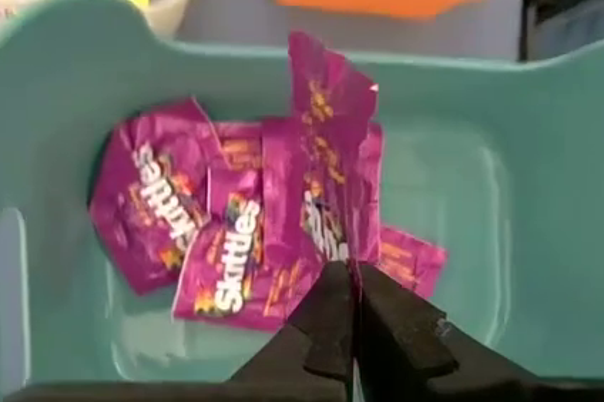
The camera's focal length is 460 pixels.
Operator: Ignore everything else; how wide is the magenta packet @ (148, 200)? No need to be exact.
Robot: Roughly 6 cm.
Operator: how long is the magenta packet @ (148, 200)
No need to be exact.
Robot: Roughly 10 cm.
